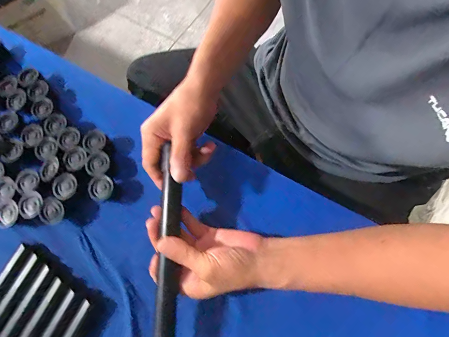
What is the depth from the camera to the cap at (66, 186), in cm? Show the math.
Opposite edges: (64, 172), (64, 200)
Actual span across the line of sight ~ 4.0 cm
Span in pixels = 200 - 172 = 28 px
Focal length ~ 280 px
Depth = focal length * actual span / span in pixels = 280 * 4.0 / 28 = 40.0 cm
